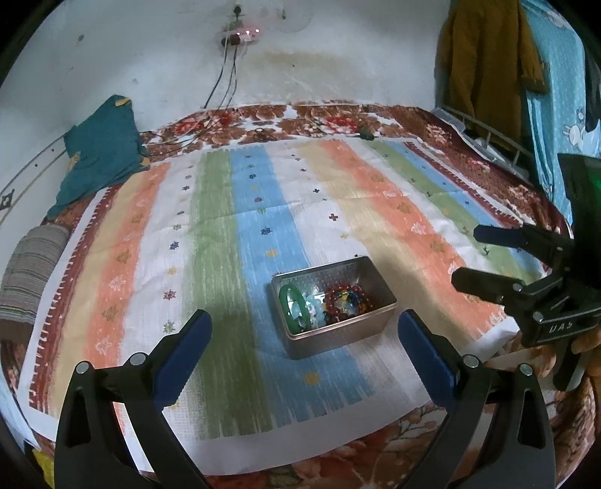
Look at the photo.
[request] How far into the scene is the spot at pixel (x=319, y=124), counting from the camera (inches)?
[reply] 35.3 in
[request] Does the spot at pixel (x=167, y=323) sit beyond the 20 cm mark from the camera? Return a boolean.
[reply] True
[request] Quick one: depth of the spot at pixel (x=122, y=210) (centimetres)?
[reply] 49.0 cm
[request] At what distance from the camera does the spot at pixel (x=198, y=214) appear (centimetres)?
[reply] 47.8 cm
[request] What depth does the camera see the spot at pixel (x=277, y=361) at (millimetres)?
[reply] 270 mm
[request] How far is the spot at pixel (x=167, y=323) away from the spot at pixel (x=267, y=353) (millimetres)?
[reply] 161 mm
